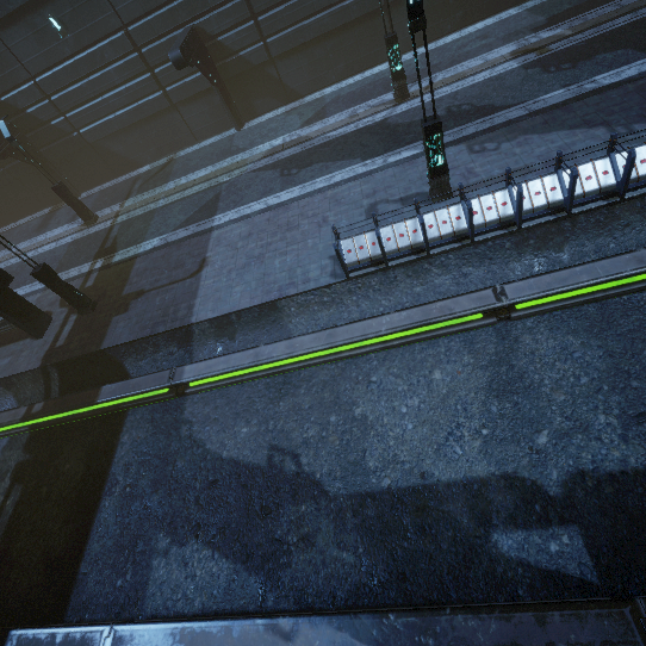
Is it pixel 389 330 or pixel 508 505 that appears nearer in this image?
pixel 508 505

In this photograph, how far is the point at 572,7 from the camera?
16436 millimetres

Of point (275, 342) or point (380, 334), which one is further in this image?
point (275, 342)

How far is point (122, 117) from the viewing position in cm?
2142

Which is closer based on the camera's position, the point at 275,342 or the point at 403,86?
the point at 275,342

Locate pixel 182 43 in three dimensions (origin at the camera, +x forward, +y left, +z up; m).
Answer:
(16.58, 6.07, 12.09)

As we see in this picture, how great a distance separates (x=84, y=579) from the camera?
9872 mm

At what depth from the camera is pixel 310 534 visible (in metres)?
8.61

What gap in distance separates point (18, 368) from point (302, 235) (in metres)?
12.5

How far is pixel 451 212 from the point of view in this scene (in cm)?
1071

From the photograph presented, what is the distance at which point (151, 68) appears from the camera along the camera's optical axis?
65.6 ft

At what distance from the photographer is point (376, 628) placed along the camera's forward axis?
6.62 meters

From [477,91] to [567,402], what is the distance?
12823 millimetres

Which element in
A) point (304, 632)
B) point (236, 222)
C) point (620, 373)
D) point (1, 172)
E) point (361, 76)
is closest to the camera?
point (304, 632)

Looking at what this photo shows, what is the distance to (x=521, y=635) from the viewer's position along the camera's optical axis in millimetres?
5957

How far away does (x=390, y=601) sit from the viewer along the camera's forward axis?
291 inches

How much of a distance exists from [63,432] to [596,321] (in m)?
16.9

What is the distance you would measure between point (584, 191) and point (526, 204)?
4.45ft

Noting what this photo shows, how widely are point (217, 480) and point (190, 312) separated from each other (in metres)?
5.81

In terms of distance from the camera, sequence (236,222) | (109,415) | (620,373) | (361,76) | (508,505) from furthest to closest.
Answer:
(361,76) → (236,222) → (109,415) → (620,373) → (508,505)

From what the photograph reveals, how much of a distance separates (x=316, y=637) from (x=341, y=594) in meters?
1.02

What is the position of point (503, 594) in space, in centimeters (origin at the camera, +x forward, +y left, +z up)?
(688, -326, -490)

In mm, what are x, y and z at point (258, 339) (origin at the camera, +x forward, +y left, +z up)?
(12522, 2148, -531)
